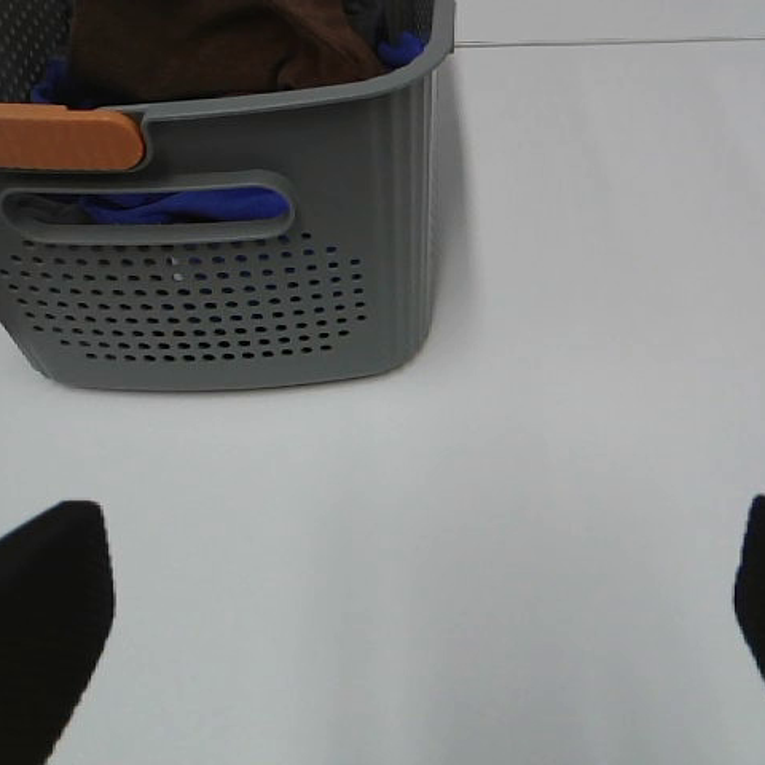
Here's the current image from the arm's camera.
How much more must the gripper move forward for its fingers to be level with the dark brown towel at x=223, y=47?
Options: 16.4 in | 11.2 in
16.4 in
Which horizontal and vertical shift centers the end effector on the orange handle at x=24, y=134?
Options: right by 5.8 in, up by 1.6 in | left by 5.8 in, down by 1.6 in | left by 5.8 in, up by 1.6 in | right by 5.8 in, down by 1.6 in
left by 5.8 in, up by 1.6 in
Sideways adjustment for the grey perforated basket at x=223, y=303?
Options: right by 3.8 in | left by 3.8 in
left by 3.8 in
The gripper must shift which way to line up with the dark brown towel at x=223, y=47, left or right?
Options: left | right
left
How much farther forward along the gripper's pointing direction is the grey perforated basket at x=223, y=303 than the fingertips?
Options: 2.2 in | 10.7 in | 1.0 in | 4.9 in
10.7 in
